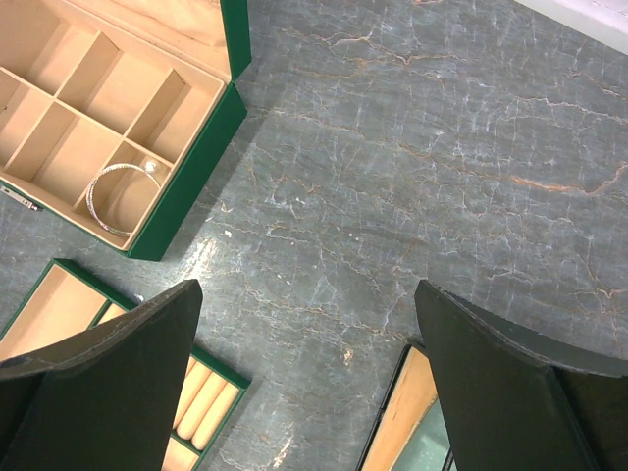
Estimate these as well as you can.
Q: Camera distance of the point at 158,434?
A: 11.0 cm
Q: How far is the point at 367,14 from me, looking through this camera?
A: 39.0 cm
Q: Can you tell how far the point at 263,372 is from the camera?
A: 35.1 cm
Q: Depth reading at the point at 491,264?
A: 35.4 cm
Q: Camera-to-point at 308,299 range?
A: 35.7 cm
